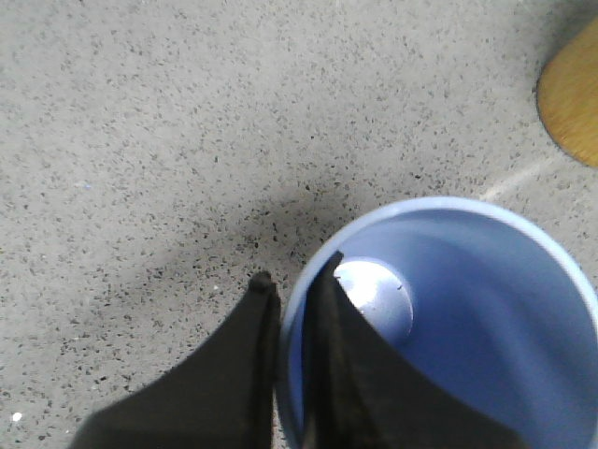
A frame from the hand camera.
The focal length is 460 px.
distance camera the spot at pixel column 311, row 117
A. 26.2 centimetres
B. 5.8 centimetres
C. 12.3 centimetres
A

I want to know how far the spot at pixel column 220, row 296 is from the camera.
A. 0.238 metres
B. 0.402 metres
A

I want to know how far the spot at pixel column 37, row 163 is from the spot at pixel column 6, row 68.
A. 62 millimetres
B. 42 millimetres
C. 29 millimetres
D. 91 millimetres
A

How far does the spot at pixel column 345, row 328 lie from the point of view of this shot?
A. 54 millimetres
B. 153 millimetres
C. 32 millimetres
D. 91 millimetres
D

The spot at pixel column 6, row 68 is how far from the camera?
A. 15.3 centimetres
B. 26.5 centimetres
B

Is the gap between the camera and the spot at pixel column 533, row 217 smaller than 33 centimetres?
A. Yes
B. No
A

